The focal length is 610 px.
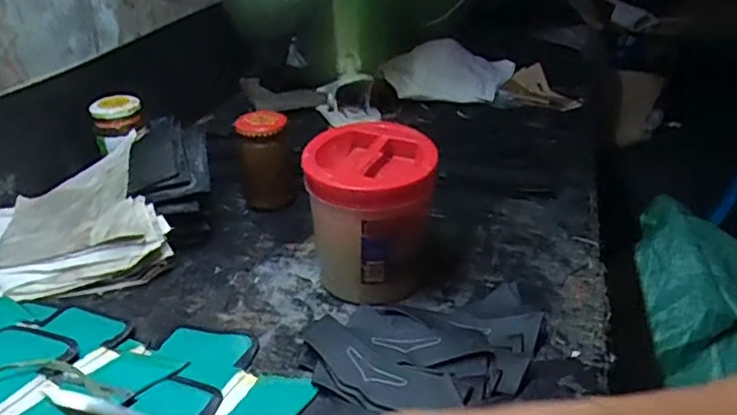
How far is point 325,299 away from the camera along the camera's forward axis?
1.925ft

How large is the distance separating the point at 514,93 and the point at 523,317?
575mm

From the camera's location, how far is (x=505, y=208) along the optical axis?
724 mm

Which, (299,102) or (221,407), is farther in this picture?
(299,102)

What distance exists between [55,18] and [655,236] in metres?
0.950

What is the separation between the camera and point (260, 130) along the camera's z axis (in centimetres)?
67.6

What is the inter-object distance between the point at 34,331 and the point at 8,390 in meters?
0.076

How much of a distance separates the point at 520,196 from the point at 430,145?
0.750 feet

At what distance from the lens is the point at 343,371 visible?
0.477m

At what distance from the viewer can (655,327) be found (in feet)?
3.195

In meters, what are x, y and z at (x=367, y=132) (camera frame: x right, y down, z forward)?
(-0.001, -0.072, 0.582)

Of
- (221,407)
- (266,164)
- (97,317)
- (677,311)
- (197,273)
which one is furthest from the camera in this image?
(677,311)

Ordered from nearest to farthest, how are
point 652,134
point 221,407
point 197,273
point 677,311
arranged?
point 221,407
point 197,273
point 677,311
point 652,134

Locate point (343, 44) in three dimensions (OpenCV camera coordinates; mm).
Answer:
(-37, -245, 911)

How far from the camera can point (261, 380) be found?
49.4cm

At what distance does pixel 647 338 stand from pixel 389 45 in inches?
24.72

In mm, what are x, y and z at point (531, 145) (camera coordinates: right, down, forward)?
(227, -86, 845)

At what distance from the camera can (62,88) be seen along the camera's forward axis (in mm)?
755

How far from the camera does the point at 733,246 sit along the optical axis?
108.0 cm

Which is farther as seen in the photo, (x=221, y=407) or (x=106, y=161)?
(x=106, y=161)

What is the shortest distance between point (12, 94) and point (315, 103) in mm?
426

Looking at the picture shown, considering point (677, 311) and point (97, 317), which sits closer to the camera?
point (97, 317)

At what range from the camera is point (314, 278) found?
2.015ft
